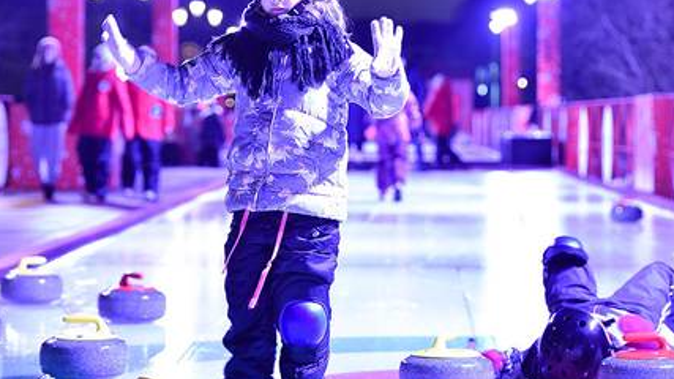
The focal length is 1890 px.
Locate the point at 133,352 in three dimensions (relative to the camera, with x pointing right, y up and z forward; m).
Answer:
(-0.96, -0.77, 8.90)

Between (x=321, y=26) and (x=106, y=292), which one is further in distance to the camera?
(x=106, y=292)

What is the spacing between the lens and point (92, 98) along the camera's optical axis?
71.9ft

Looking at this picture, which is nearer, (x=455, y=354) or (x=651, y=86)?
(x=455, y=354)

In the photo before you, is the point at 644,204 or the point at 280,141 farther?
the point at 644,204

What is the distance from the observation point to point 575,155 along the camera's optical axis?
123 ft

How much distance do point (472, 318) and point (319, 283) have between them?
4.16m

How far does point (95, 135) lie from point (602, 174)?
12.8 meters

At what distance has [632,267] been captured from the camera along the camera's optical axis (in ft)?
46.3

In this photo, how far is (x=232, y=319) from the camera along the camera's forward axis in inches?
258

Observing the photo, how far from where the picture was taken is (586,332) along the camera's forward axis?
7.36 m

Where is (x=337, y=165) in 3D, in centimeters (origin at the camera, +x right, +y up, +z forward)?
(0, 9, 661)

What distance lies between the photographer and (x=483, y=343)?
368 inches

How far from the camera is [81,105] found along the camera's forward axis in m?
22.1

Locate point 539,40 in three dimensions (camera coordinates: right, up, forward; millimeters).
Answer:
(5454, 4027, 50929)

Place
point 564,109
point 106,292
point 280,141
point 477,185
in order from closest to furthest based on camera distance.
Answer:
point 280,141
point 106,292
point 477,185
point 564,109

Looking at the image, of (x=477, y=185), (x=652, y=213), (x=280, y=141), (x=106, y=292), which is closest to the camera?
(x=280, y=141)

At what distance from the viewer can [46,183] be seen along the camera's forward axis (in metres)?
22.6

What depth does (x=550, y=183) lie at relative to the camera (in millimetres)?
31893

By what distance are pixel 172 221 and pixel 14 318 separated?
9.59m

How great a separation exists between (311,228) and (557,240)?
6.09 feet

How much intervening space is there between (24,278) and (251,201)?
4.89m

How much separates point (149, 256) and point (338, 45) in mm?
8818
